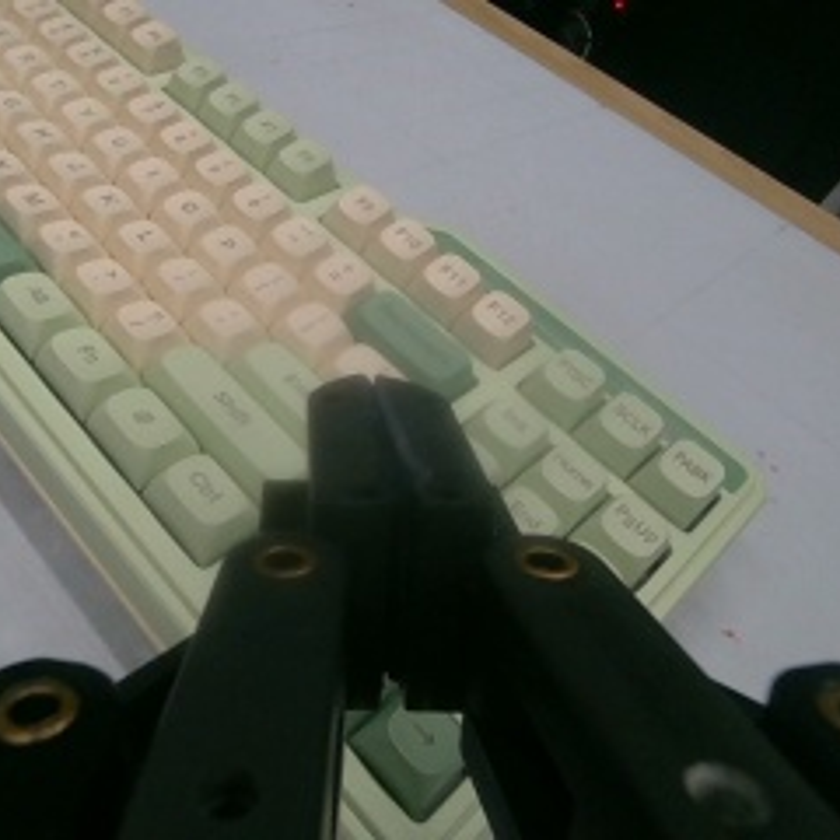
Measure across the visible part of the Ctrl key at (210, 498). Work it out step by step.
True span ≈ 1.7 cm
Edge pixels: (173, 529), (233, 481)
Span in the image = √((233 − 173)² + (529 − 481)²) = 77 px
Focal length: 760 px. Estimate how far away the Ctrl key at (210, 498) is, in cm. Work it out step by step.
Distance from the camera = focal length × true span / span in the image = 760 × 1.7 / 77 = 16.8 cm
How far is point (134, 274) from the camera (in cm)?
21.1
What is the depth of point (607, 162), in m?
0.384
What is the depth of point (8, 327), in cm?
19.3
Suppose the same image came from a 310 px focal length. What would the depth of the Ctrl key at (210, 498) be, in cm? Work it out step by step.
Distance from the camera = focal length × true span / span in the image = 310 × 1.7 / 77 = 6.8 cm
